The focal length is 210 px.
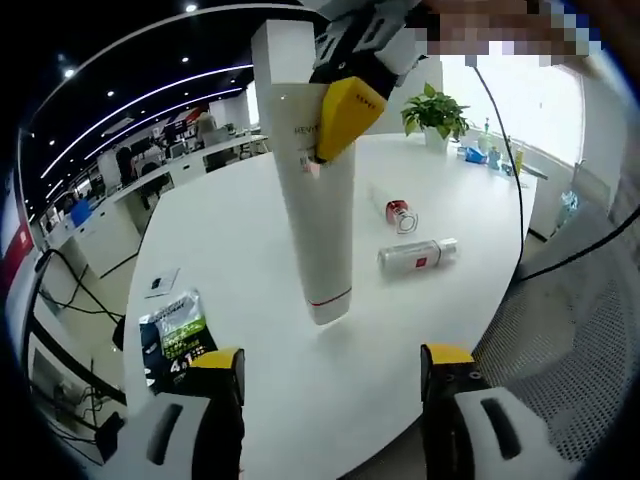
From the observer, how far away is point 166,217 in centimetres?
51.1

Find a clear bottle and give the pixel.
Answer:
(418, 257)

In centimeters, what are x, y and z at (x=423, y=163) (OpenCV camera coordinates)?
(34.8, -32.9, 67.8)

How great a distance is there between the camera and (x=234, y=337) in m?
0.203

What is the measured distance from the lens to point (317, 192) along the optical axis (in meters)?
0.120

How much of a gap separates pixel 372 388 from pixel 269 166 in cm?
81.9

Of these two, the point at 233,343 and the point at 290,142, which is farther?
the point at 233,343

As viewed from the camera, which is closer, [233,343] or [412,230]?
[233,343]

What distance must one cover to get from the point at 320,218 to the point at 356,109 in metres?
0.069

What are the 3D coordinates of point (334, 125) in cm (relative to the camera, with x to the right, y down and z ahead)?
(0.2, -6.2, 9.0)

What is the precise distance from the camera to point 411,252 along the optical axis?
252mm

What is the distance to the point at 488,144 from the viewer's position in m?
0.805

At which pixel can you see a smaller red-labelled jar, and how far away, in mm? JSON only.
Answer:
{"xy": [401, 214], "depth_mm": 327}

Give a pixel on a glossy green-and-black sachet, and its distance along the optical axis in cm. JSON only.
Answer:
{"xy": [172, 335], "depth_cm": 19.8}

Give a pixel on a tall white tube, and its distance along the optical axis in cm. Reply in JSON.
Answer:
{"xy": [312, 189], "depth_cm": 11.8}

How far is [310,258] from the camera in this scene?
0.149 meters

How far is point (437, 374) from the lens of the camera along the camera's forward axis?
7.3cm

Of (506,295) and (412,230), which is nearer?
(506,295)

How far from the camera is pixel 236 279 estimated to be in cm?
27.8

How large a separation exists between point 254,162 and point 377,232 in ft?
2.568

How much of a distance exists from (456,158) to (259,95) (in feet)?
8.843
